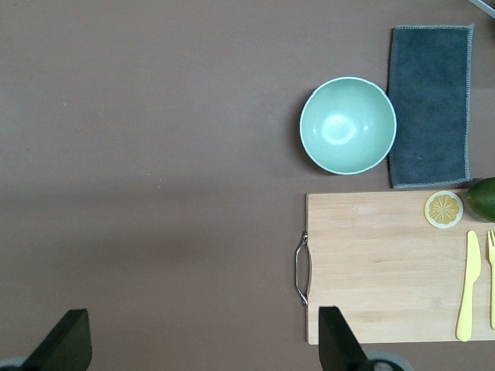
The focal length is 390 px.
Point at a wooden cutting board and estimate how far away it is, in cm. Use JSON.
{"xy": [380, 265], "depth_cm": 59.2}
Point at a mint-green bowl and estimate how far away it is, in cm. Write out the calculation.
Pixel: (348, 126)
Edge pixels: (299, 126), (396, 126)
Size in pixels = 396 - 299 = 97 px
Physical size ≈ 13.3 cm
Depth = focal length * physical size / size in pixels = 390 * 13.3 / 97 = 53.5 cm
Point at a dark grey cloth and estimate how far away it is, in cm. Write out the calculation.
Pixel: (429, 107)
Edge pixels: (427, 187), (430, 25)
Size in pixels = sqrt((430 - 427)^2 + (187 - 25)^2) = 162 px
Physical size ≈ 24.1 cm
Depth = focal length * physical size / size in pixels = 390 * 24.1 / 162 = 58.0 cm
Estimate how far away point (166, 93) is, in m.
0.58
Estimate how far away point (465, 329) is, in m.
0.60
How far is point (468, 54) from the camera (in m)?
0.57
